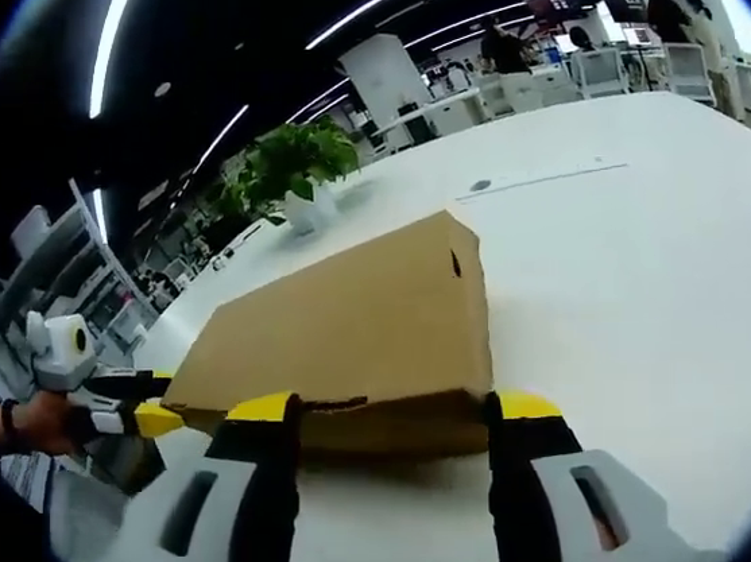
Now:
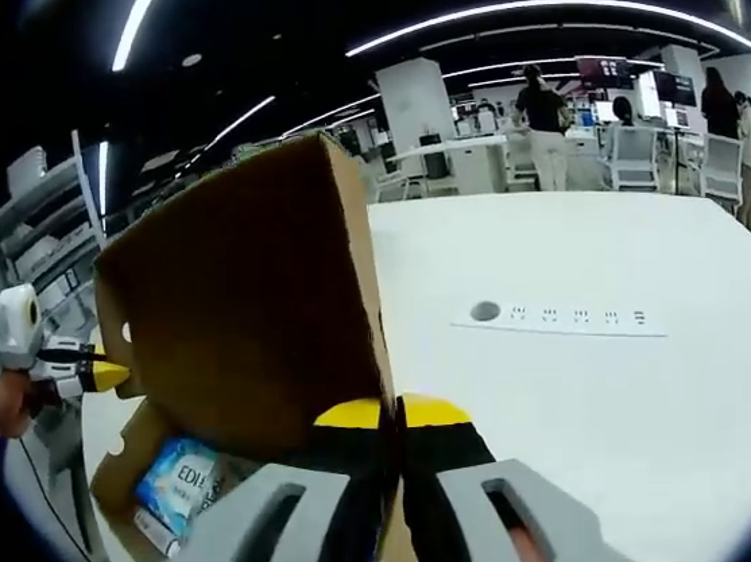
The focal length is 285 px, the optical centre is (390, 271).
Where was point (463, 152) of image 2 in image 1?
[441, 111]
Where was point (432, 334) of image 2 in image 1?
[444, 208]
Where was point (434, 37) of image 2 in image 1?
[387, 11]
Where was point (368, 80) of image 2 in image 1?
[334, 67]
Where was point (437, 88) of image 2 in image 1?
[402, 59]
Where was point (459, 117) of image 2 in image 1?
[430, 82]
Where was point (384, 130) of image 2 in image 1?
[362, 110]
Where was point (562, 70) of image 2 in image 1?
[519, 16]
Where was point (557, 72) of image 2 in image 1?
[514, 18]
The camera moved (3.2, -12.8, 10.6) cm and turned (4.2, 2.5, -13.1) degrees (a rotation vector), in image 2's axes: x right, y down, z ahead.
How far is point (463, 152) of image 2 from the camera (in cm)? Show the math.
In image 1: (441, 111)
Lens distortion: too large to triangulate
Estimated depth ≈ 275.3 cm
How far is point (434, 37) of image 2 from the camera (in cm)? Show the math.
In image 1: (387, 11)
Lens distortion: too large to triangulate
Estimated depth ≈ 352.7 cm
